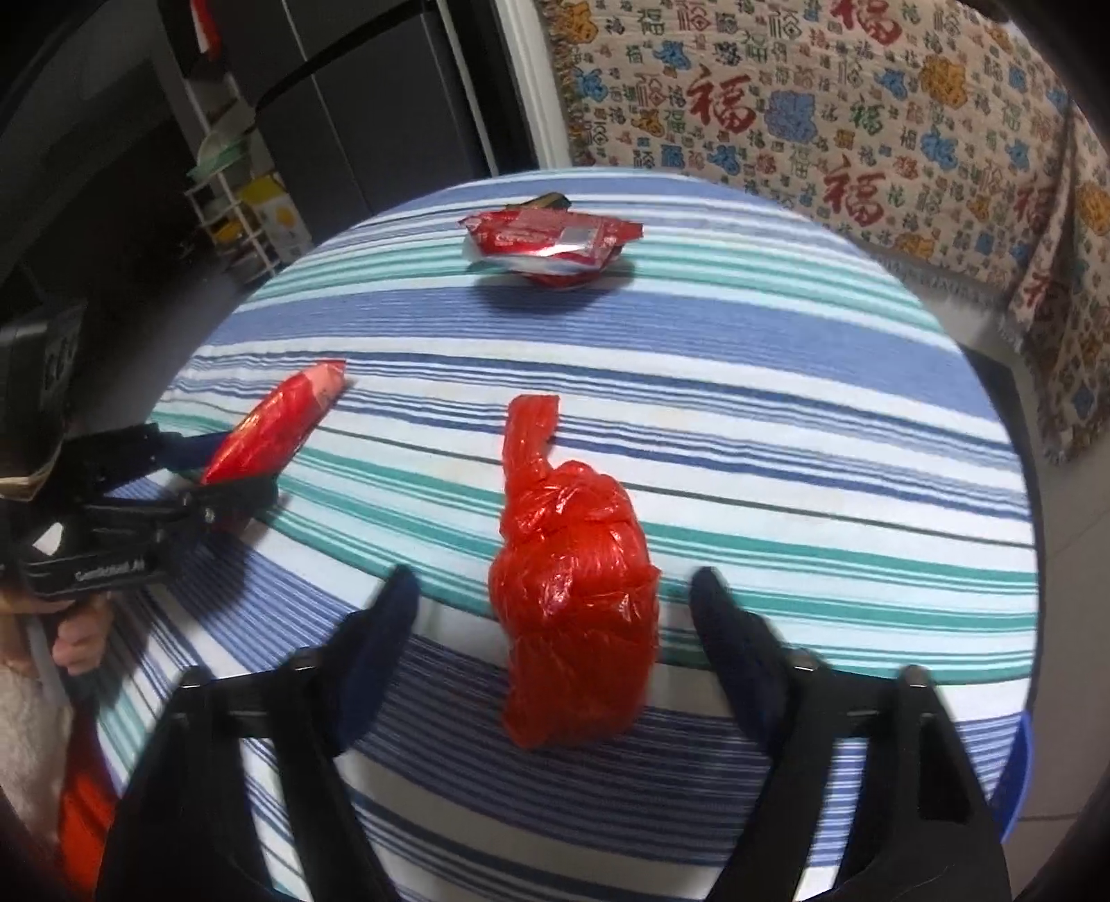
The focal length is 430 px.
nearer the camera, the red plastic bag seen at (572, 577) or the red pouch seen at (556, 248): the red plastic bag
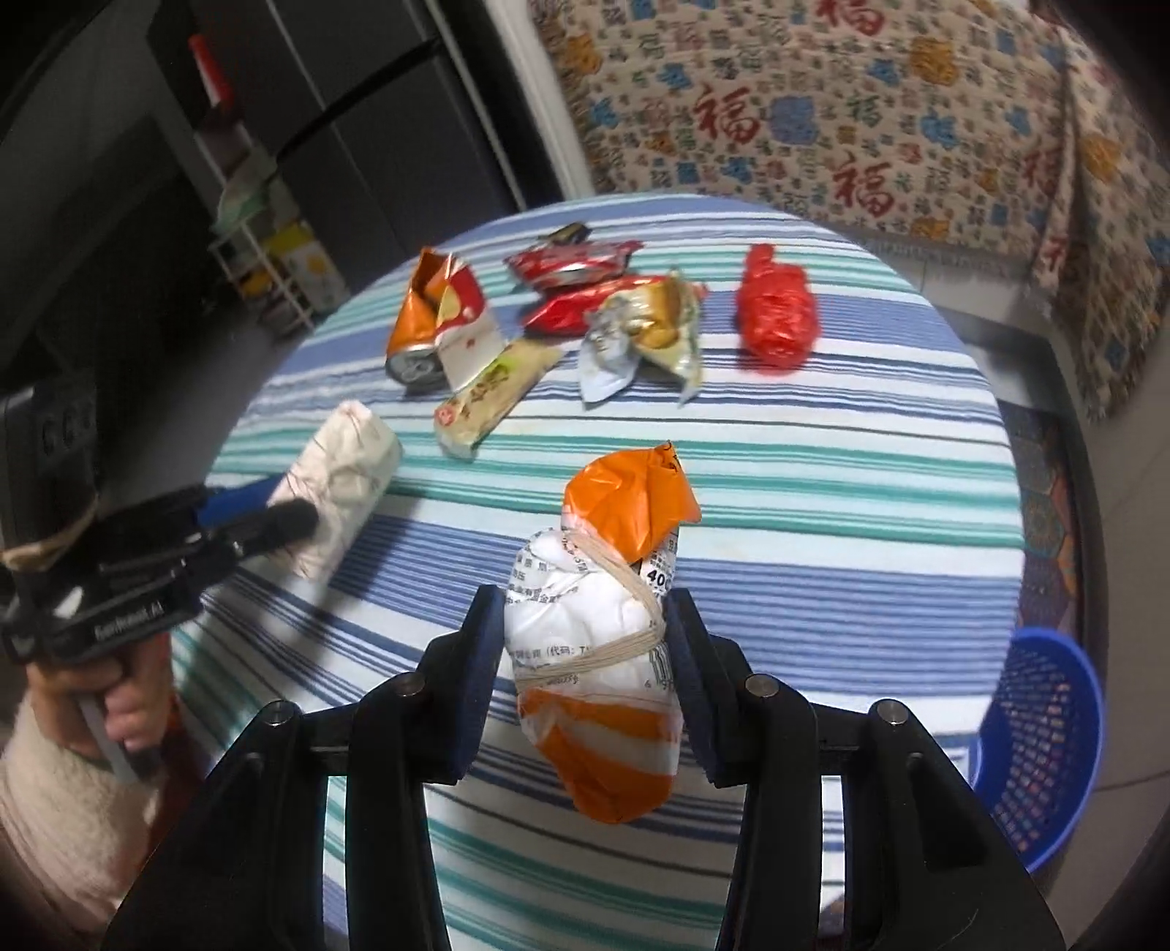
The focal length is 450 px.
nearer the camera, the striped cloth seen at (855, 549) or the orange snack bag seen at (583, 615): the orange snack bag
